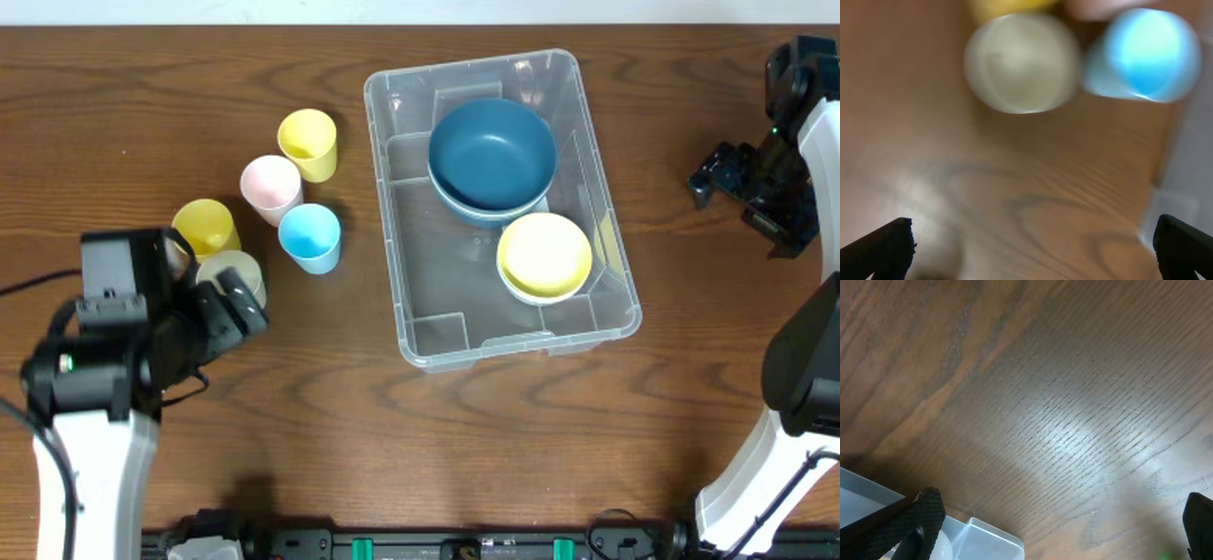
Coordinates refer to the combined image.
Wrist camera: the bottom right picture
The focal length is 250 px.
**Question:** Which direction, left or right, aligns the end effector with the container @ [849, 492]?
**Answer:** left

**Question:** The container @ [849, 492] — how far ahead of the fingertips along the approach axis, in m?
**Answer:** 0.106 metres

